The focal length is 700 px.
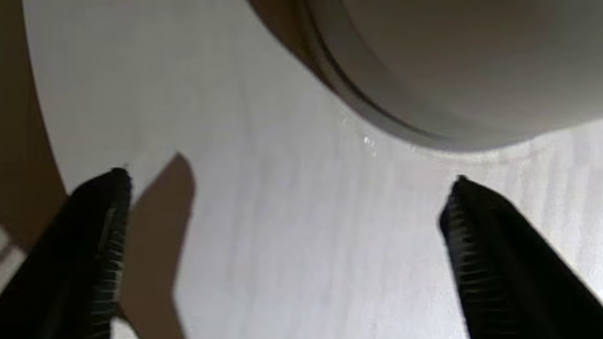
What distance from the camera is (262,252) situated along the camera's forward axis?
0.26 m

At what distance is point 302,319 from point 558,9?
0.15m

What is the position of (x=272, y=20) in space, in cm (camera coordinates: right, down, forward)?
(-1.2, -5.8, 27.7)

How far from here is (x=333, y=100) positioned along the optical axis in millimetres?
280

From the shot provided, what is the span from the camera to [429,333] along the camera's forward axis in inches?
11.04

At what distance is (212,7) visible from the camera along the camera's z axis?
27.1cm

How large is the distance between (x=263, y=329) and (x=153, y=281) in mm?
46

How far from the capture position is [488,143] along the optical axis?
0.28 meters

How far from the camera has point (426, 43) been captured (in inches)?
8.30

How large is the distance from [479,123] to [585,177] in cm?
10.7

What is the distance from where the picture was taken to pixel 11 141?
1.05 meters

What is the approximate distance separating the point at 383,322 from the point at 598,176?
0.429 ft

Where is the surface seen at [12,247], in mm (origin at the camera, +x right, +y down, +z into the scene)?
(-453, 122, 1034)

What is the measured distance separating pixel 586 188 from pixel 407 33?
160 mm

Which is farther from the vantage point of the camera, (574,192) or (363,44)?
(574,192)

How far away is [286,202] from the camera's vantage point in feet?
0.89

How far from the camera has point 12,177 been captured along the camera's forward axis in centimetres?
104.4

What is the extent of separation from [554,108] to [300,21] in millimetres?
103

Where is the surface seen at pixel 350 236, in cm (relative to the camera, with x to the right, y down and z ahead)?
(1.9, 2.7, 27.6)
